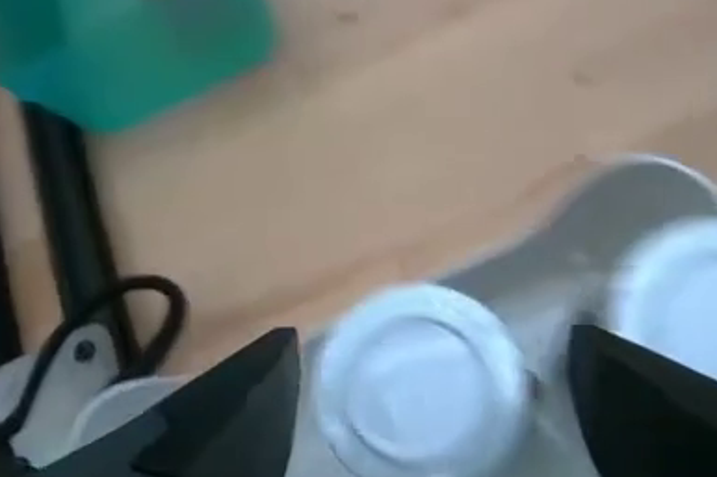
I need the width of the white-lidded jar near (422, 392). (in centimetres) 4.6 cm
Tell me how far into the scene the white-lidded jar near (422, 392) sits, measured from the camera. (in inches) 5.0 in
